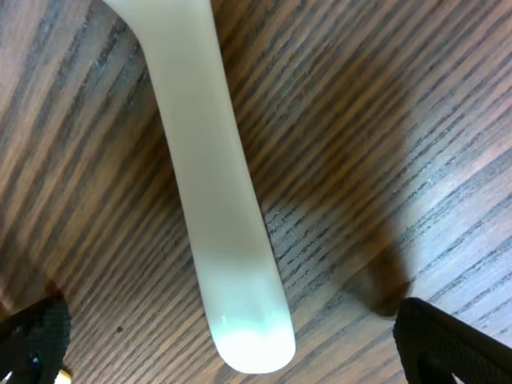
Operator: I'm trying to aim at the white knife seen at <206, 180> — tell me the sideways and up/down shift. Report lengths in centimetres.
Robot: left 0.4 centimetres, up 4.2 centimetres
